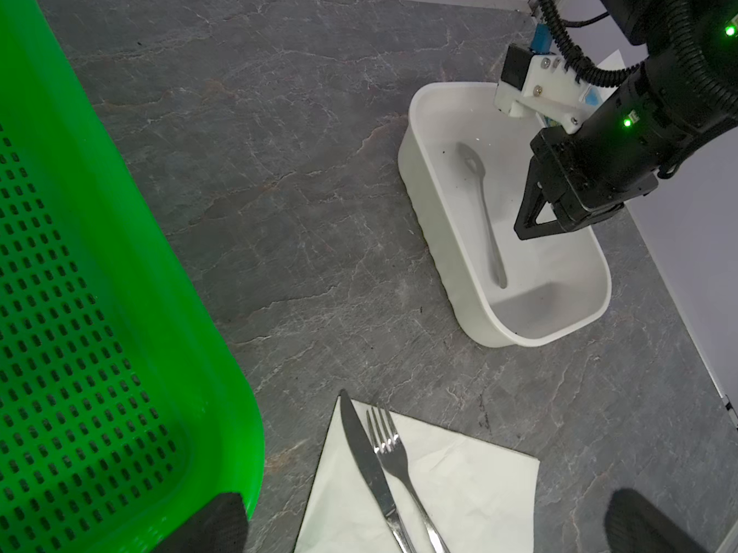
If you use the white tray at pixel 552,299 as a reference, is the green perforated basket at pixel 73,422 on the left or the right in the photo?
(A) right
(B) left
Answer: (B) left
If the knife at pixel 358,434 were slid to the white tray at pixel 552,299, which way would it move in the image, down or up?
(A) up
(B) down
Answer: (A) up
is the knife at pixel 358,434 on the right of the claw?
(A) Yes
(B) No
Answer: (B) No
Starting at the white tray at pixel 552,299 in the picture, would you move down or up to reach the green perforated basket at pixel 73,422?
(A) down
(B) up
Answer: (A) down
